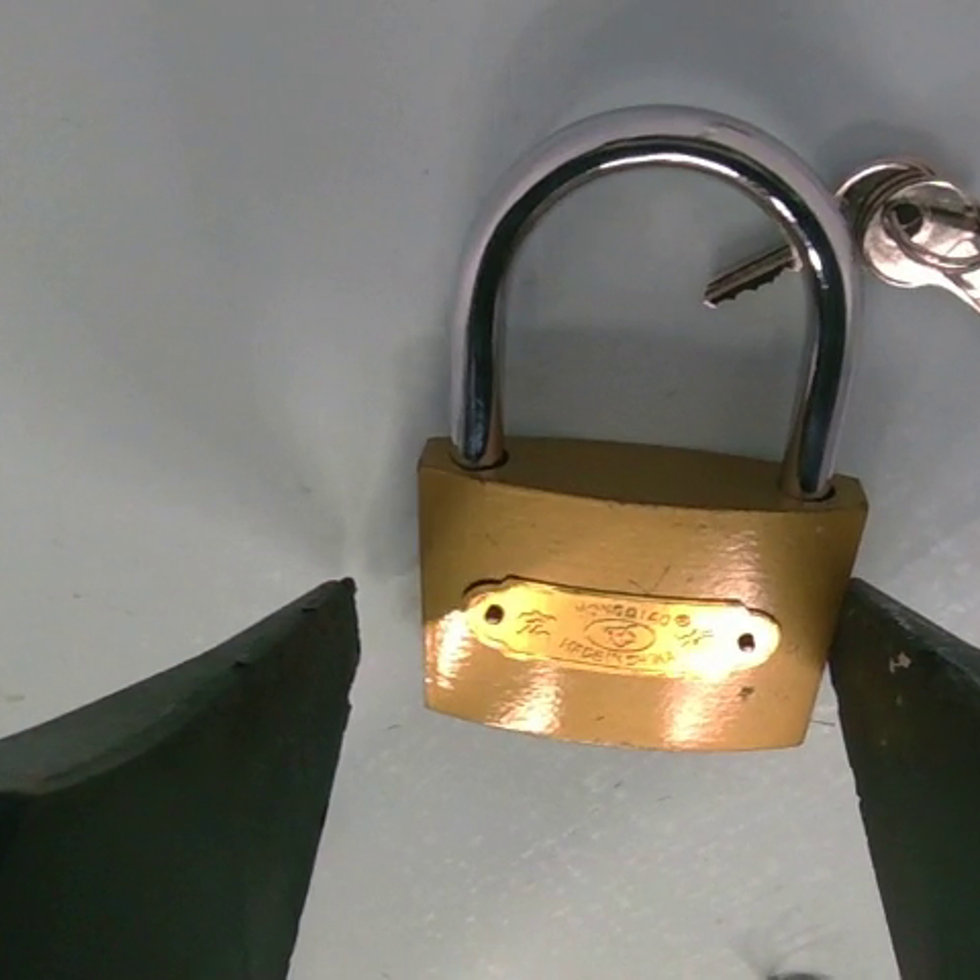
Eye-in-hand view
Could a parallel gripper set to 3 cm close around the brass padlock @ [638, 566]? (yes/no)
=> no
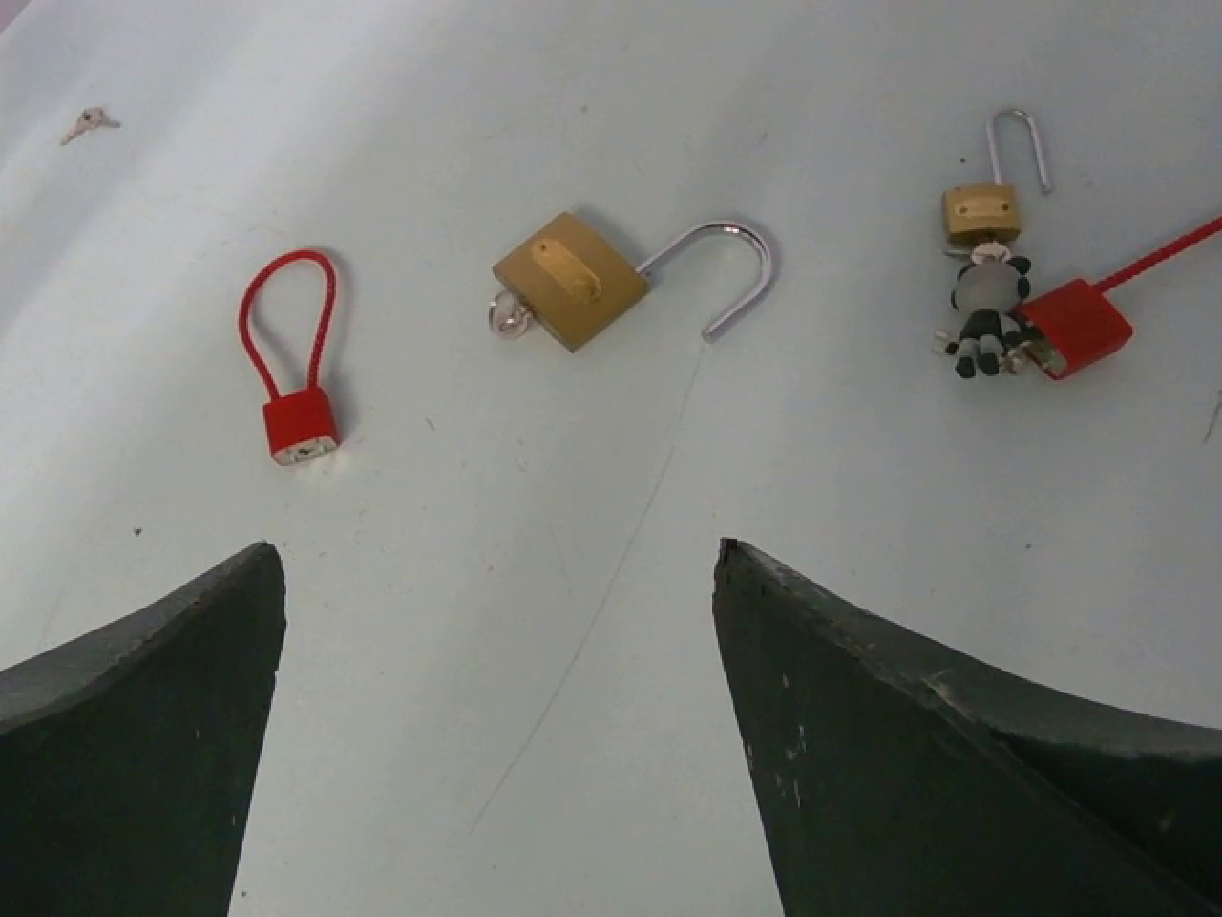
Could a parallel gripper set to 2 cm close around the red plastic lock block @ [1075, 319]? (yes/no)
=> no
